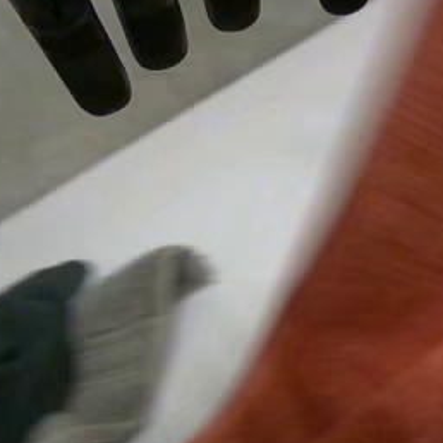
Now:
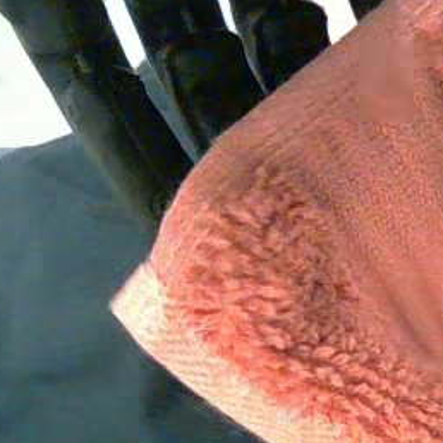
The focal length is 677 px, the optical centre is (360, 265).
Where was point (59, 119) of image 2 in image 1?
out of view
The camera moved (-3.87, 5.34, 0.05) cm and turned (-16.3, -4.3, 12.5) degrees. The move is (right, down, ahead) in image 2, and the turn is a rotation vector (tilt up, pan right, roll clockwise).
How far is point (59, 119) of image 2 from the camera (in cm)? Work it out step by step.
Match in image 1: out of view, so can't triangulate
Depth ≈ 50.6 cm
